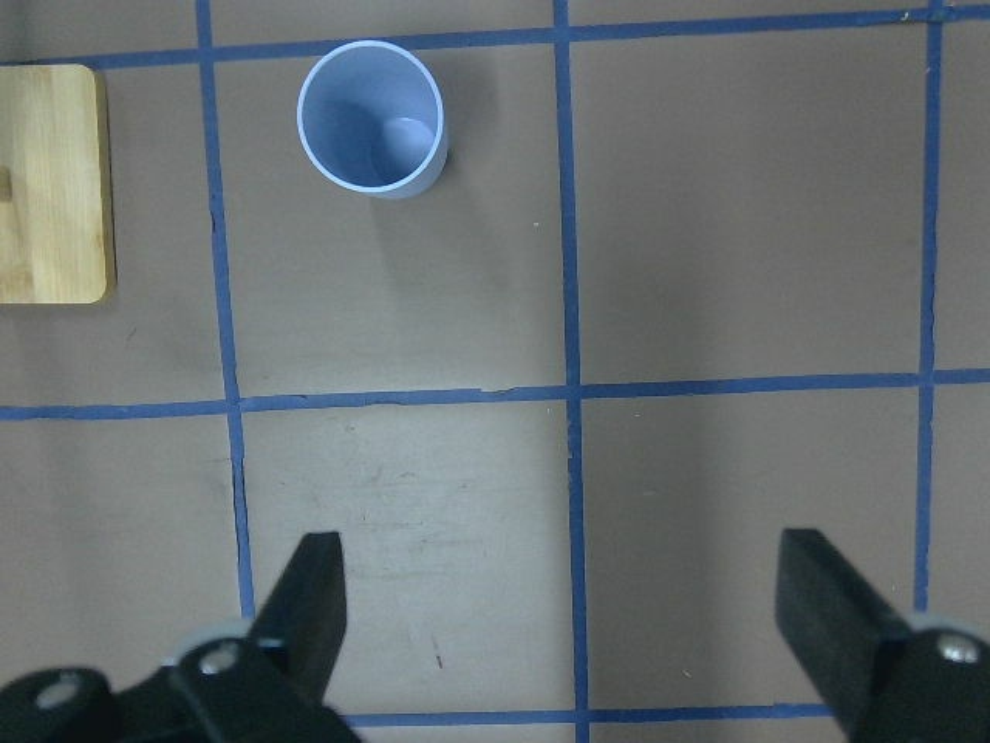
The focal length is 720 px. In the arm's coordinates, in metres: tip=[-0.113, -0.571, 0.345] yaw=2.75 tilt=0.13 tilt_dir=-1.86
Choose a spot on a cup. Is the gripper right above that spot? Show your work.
Cup: pixel (373, 119)
Going straight down, the gripper lands at: (543, 386)
Error right in the image: about -0.107 m
Error up in the image: about 0.176 m
Image right, in the arm's axes = (cos(yaw), sin(yaw)) = (cos(2.75), sin(2.75)) = (-0.924, 0.382)
Image up, in the arm's axes = (-sin(yaw), cos(yaw)) = (-0.382, -0.924)
Move = error right * image right + error up * image up = -0.107 * (-0.924, 0.382) + 0.176 * (-0.382, -0.924) = (0.032, -0.203) m
New position = tip + move = (-0.113, -0.571) + (0.032, -0.203) = (-0.081, -0.774) m
Distance to move = sqrt(0.032^2 + (-0.203)^2) = 0.206 m
Lined up (within 0.02 m)? 0.206 >= 0.02, so no
